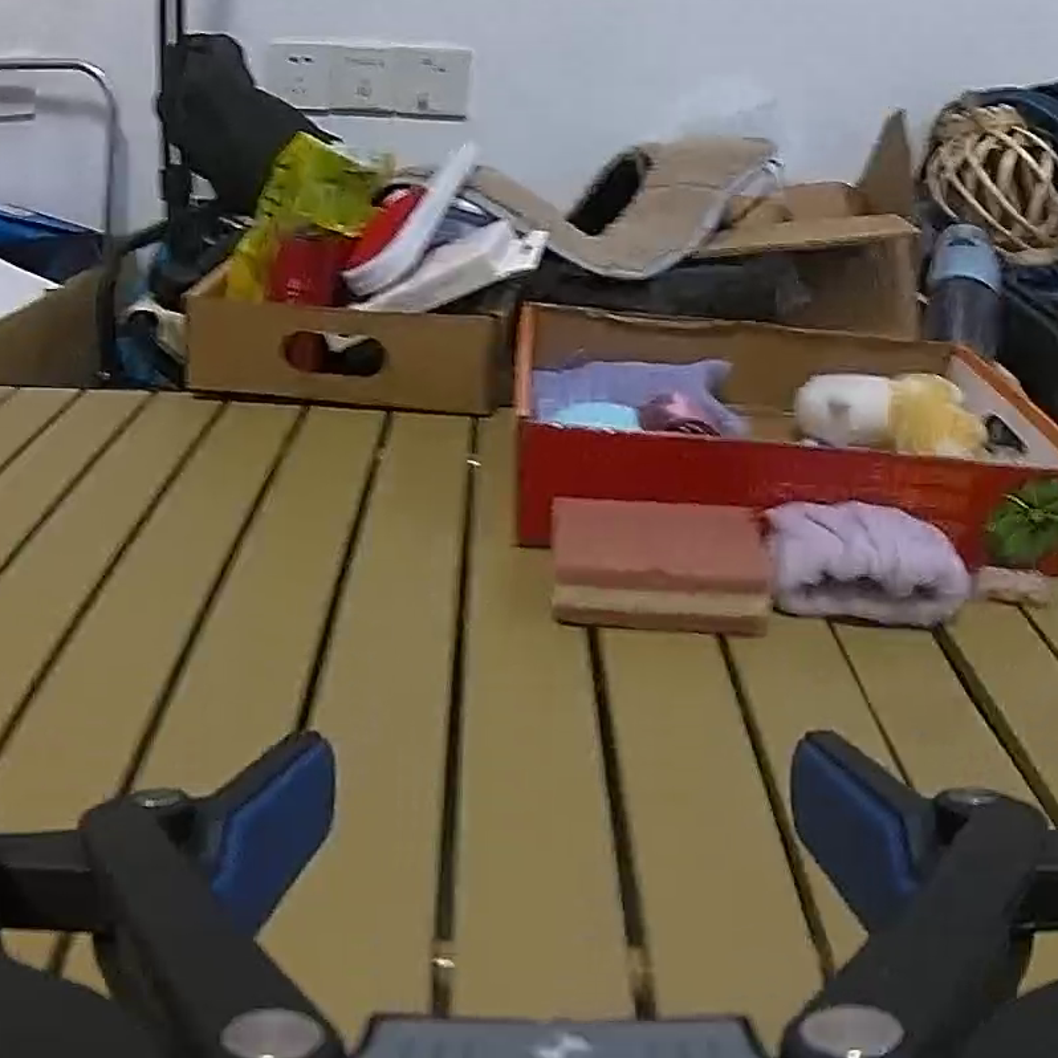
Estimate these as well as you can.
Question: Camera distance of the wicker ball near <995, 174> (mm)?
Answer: 1044mm from the camera.

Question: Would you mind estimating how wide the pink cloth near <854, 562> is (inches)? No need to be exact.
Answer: I'd put it at 2in.

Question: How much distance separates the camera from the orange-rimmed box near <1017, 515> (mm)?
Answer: 512mm or so.

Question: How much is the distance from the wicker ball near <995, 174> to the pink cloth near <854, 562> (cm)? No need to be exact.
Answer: My estimate is 81cm.

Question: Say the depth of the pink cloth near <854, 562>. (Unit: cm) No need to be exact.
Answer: Estimated at 46cm.

